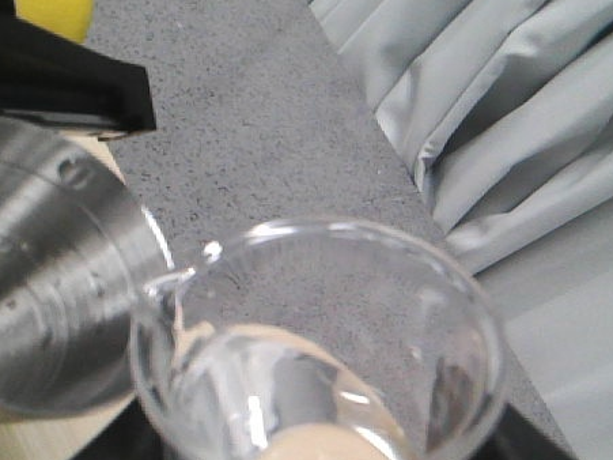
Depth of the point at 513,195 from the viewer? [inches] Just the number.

21.3

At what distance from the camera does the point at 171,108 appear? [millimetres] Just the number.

394

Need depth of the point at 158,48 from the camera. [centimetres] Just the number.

41.5

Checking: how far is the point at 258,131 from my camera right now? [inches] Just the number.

17.6

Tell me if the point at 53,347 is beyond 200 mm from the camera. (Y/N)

N.

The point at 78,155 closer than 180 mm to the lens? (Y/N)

Y.

